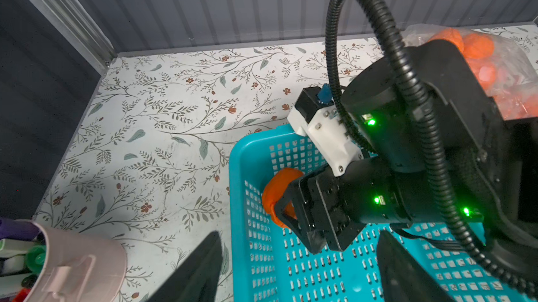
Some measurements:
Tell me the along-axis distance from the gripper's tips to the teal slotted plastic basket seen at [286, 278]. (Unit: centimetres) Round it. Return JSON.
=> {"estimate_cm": 10}
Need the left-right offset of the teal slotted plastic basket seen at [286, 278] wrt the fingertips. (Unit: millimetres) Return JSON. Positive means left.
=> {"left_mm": 15}
